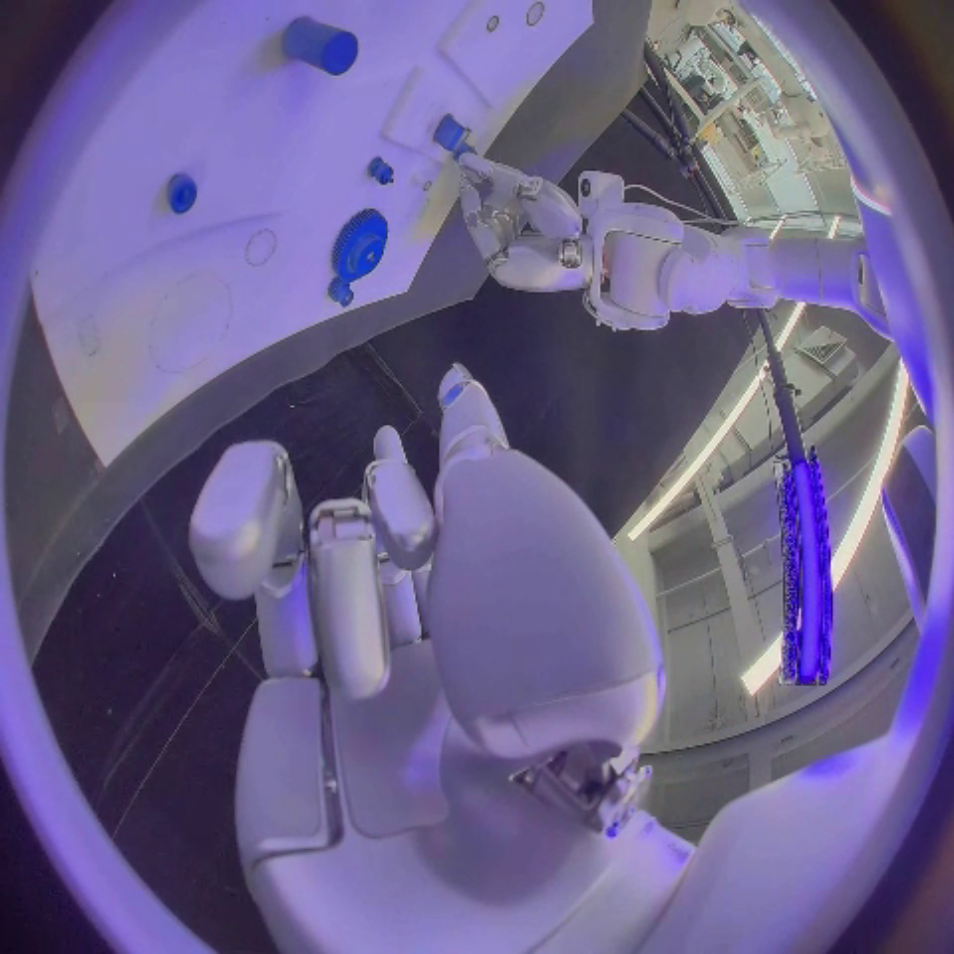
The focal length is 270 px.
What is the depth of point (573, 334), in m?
0.909
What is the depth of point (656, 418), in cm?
100.3
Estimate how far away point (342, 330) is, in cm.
31.4
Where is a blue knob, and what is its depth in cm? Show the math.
Location: (358, 245)
Opposite edges: (342, 282), (377, 210)
Apparent span = √((377 - 342)² + (282 - 210)²) = 80 px
True span ≈ 6.3 cm
Depth = focal length × true span / apparent span = 270 × 6.3 / 80 = 21.3 cm
